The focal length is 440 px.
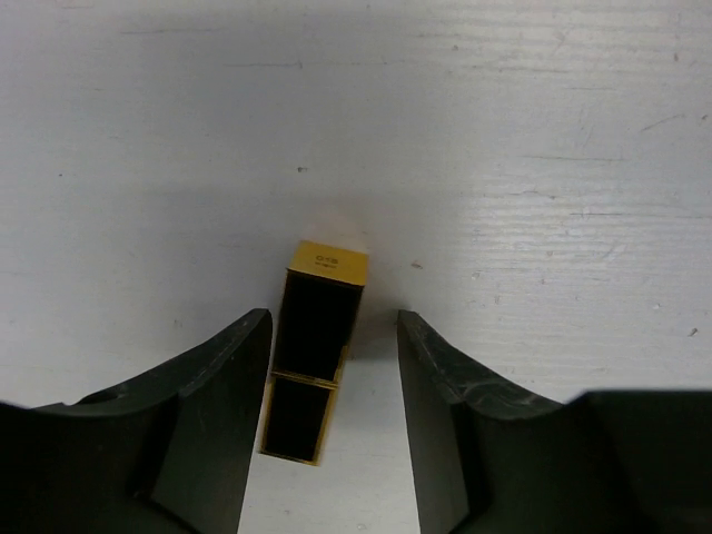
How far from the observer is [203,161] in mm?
135

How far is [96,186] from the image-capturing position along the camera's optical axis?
0.465 feet

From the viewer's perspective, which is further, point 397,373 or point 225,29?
point 397,373

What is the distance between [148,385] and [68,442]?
36 mm

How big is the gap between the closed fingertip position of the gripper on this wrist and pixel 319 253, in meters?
0.025

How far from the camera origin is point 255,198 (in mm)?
139

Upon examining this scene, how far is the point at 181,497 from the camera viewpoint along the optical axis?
2.95 inches

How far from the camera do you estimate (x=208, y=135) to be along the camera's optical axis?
5.18 inches

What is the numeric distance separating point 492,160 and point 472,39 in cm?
3.3

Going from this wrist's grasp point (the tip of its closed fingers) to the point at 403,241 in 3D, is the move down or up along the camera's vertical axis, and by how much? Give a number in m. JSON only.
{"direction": "up", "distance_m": 0.026}

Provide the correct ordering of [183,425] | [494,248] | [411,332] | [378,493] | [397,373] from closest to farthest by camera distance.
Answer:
[183,425] → [411,332] → [494,248] → [397,373] → [378,493]

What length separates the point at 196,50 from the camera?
12.2cm

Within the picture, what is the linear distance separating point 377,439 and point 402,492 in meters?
0.032

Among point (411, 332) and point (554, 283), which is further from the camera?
point (554, 283)

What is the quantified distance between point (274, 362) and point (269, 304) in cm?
2.5

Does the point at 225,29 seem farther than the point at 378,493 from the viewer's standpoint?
No

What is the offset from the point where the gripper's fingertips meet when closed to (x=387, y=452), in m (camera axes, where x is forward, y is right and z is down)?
(0.030, 0.022, 0.058)

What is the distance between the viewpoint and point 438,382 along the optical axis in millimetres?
84

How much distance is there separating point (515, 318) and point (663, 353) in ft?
0.174

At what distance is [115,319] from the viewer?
16.4cm

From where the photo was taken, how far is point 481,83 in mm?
119

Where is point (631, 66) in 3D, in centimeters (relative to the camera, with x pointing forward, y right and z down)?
(11.4, 7.5, -5.4)

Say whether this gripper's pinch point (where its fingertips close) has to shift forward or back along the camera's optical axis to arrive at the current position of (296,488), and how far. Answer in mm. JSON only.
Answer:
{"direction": "forward", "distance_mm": 44}

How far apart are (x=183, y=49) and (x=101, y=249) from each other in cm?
7.4

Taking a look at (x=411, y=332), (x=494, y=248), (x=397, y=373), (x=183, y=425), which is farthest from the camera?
(x=397, y=373)

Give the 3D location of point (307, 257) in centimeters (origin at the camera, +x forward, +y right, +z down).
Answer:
(13.5, -1.2, -0.4)

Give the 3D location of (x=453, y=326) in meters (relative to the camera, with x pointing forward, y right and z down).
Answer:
(0.152, 0.037, 0.019)
